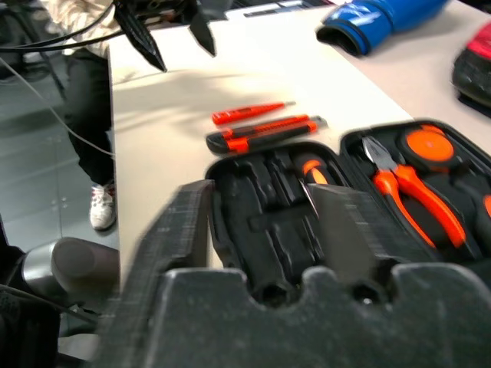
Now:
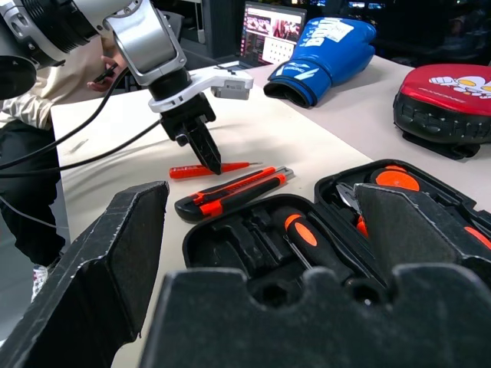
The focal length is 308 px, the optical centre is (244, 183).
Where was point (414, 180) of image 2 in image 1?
[450, 144]
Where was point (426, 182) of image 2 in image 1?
[463, 147]
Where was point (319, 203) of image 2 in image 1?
[342, 155]
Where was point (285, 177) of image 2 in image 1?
[317, 126]
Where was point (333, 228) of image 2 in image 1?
[348, 179]
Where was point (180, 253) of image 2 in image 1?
hidden
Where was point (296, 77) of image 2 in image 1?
[353, 21]
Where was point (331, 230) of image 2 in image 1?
[347, 180]
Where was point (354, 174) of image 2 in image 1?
[386, 130]
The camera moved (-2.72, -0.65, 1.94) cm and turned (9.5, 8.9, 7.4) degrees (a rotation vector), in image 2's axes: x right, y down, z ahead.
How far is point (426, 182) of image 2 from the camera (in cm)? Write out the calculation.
Match in image 1: (463, 147)
Lens distortion: small
Corrected for the turn = (463, 147) rotated by (-9.5, -8.9, -7.4) degrees = (393, 177)
Parallax in x = 393 - 426 = -33 px
Pixels from centre = 393 - 244 = 149 px
Depth = (focal length * move right - pixels from centre * move ahead) / parallax = (308 * (-2.72) - 149 * 1.94) / (-33) = (-837.76 - 289.06) / (-33) = -1126.82 / (-33) = 34.1 cm
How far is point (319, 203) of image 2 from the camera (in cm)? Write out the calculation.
Match in image 1: (342, 155)
Lens distortion: small
Corrected for the turn = (342, 155) rotated by (-9.5, -8.9, -7.4) degrees = (290, 197)
Parallax in x = 290 - 319 = -29 px
Pixels from centre = 290 - 244 = 46 px
Depth = (focal length * move right - pixels from centre * move ahead) / parallax = (308 * (-2.72) - 46 * 1.94) / (-29) = (-837.76 - 89.24) / (-29) = -927 / (-29) = 32.0 cm
